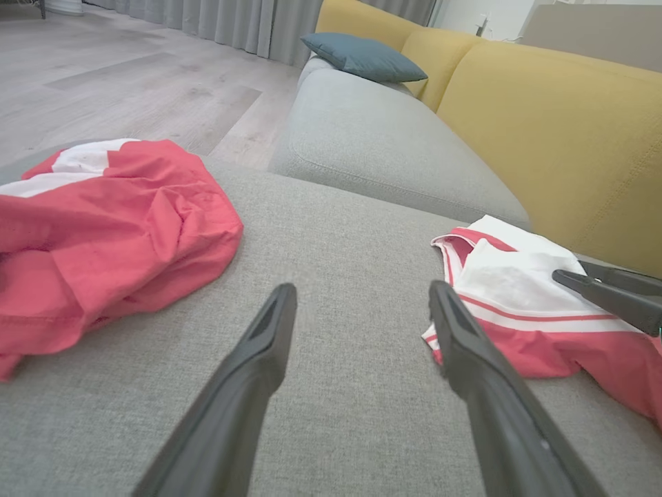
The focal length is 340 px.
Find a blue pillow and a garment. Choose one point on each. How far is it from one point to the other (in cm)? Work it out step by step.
Blue pillow: pixel (365, 57), depth ≈ 152.5 cm
Garment: pixel (561, 332), depth ≈ 25.6 cm
Gap in the image plane ≈ 100.4 cm
Depth gap = 152.5 − 25.6 = 126.9 cm
Straight-line distance = √(gap in the image plane² + depth gap²) = √(100.4² + 126.9²) = 161.8 cm
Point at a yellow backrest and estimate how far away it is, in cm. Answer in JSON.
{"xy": [619, 147], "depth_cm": 61.4}
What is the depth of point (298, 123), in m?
0.733
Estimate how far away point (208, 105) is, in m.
1.645
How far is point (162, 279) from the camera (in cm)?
20.1
